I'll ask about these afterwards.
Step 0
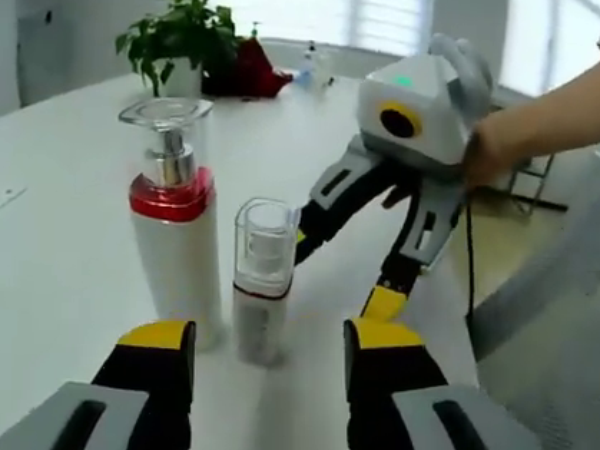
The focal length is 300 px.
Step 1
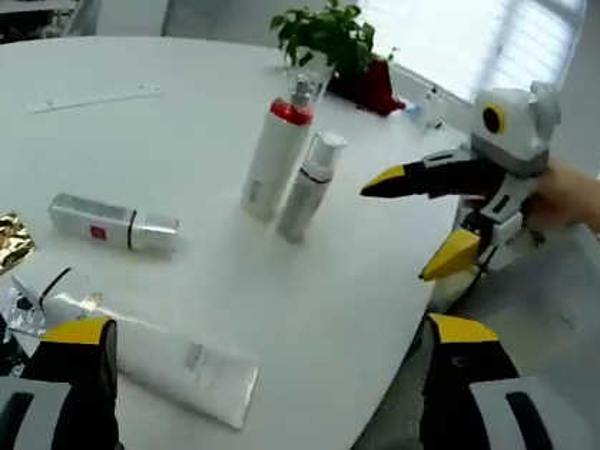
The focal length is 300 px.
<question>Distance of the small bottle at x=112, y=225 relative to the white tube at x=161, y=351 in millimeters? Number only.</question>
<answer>117</answer>
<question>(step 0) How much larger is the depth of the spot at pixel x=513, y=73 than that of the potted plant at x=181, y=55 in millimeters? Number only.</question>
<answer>1205</answer>
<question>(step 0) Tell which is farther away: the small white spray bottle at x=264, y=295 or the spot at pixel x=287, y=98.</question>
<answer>spot at pixel x=287, y=98</answer>
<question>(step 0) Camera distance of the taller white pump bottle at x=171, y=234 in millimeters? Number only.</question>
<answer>134</answer>
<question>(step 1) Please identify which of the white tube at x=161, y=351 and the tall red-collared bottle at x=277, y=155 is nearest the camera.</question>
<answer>white tube</answer>
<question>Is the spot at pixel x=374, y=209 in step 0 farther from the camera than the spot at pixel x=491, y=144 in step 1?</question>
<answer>Yep</answer>
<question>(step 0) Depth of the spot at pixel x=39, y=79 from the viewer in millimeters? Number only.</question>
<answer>2113</answer>
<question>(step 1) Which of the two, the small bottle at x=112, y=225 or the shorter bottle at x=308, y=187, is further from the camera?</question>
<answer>shorter bottle</answer>
